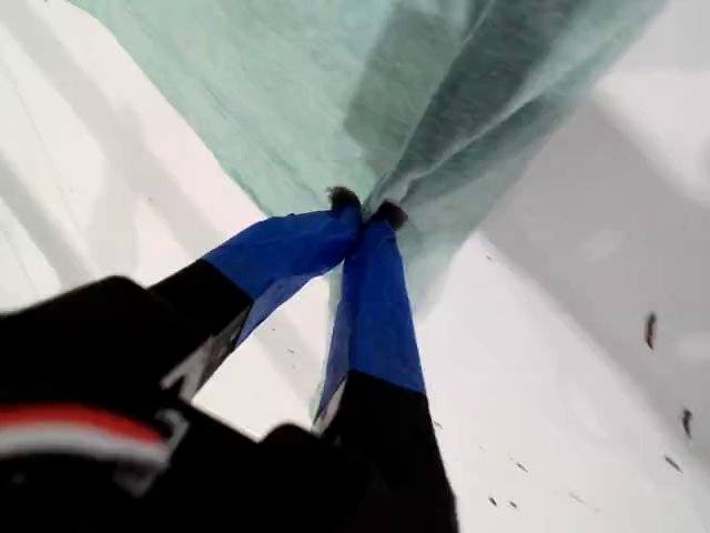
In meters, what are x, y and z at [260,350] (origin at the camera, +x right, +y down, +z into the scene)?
(-0.057, 0.053, 0.341)

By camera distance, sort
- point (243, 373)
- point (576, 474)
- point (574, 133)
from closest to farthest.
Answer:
point (574, 133), point (576, 474), point (243, 373)

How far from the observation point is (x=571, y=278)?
0.199 meters

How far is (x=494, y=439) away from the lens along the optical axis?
0.249m

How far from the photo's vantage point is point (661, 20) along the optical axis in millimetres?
156

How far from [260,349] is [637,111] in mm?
247

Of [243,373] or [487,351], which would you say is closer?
[487,351]

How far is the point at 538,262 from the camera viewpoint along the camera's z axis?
0.670ft

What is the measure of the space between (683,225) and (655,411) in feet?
0.232

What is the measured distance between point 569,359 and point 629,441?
3.7cm

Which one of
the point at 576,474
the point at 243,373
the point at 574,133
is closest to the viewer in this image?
the point at 574,133

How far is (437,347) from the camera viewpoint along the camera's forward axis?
25.0cm

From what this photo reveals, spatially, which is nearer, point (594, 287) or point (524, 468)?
point (594, 287)

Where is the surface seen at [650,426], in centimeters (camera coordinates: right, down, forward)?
(10.9, 5.9, 20.1)

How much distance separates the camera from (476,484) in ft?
0.871

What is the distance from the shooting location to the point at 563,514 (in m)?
0.240

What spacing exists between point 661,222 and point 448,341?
0.102 meters

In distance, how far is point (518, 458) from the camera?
244 millimetres

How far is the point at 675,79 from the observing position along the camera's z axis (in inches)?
6.23

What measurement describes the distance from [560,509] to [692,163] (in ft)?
0.515

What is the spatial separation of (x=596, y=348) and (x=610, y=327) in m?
0.011

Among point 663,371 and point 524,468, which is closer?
point 663,371

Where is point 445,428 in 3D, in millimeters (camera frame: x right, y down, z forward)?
(46, 79, 266)
